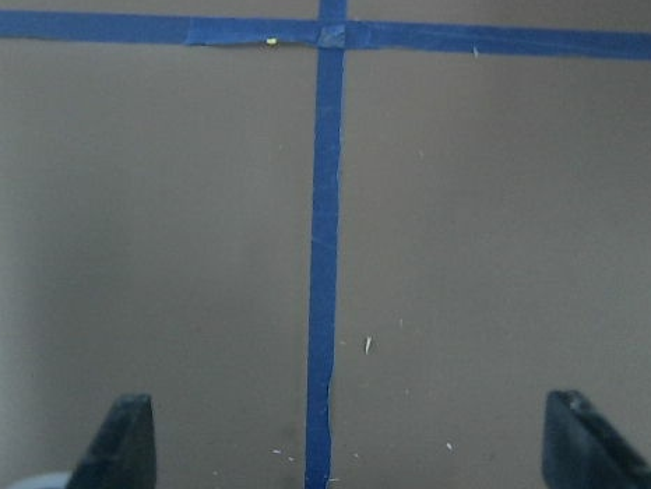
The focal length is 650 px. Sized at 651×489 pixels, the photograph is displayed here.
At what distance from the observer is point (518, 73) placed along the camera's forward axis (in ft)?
0.800

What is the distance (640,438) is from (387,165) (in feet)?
0.494

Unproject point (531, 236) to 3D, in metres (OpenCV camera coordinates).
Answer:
(0.078, -0.003, 0.251)

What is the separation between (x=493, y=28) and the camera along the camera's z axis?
0.788 feet

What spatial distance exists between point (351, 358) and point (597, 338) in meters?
0.097

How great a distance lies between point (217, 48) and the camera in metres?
0.229

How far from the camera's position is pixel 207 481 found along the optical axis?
0.246 meters

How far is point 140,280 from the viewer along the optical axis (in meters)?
0.235

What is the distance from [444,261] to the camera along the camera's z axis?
9.77 inches

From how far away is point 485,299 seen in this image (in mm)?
252

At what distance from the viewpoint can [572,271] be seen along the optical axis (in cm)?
25.5

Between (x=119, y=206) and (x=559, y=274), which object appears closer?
(x=119, y=206)

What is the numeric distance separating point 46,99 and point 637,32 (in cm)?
21.6

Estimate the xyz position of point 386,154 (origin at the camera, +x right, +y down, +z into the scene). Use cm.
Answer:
(2.2, -3.3, 24.1)

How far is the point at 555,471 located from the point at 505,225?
0.411 feet

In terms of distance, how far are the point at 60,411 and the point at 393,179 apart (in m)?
0.149

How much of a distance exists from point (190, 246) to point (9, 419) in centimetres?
9.2

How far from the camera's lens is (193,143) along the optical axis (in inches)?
9.12

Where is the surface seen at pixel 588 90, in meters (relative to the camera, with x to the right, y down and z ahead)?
(0.099, -0.058, 0.248)
